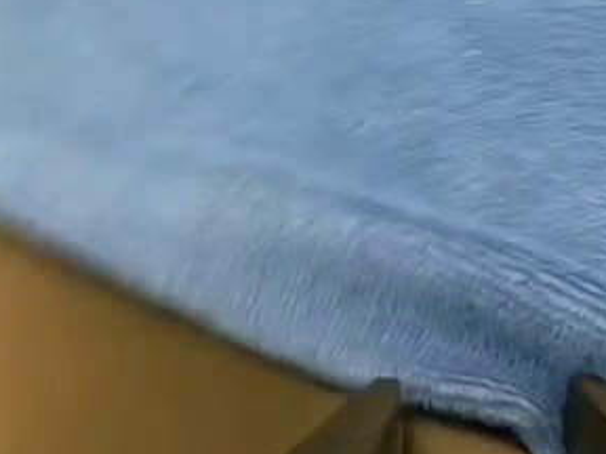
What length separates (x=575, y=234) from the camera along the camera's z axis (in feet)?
0.360

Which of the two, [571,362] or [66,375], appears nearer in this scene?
[571,362]

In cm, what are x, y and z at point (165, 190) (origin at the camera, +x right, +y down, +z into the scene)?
(-2.6, -0.7, 14.2)

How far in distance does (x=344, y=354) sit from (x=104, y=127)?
7.6 cm

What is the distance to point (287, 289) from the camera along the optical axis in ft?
0.409

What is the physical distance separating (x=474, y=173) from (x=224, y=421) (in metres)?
0.062

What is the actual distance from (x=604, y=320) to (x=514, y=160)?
0.035 metres

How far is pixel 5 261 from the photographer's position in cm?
14.9

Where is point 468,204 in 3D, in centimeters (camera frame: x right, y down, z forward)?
(2.9, -0.4, 11.9)

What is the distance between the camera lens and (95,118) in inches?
6.23

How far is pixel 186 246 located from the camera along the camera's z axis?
13.5cm

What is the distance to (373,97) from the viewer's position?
0.139m

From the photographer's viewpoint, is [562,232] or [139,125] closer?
[562,232]

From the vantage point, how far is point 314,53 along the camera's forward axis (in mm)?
149

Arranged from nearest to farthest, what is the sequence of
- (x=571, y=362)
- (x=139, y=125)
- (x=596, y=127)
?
(x=571, y=362)
(x=596, y=127)
(x=139, y=125)

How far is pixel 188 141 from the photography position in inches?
5.79

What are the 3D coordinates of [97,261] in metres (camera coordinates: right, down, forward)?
(-0.039, 0.007, 0.140)

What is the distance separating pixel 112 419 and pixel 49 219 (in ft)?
0.149

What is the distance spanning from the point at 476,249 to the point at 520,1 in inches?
2.41

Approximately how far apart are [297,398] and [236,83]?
7.0 centimetres

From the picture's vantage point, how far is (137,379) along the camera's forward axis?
12.7 cm

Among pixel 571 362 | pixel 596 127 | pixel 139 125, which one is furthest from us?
pixel 139 125

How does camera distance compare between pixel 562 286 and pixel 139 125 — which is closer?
pixel 562 286
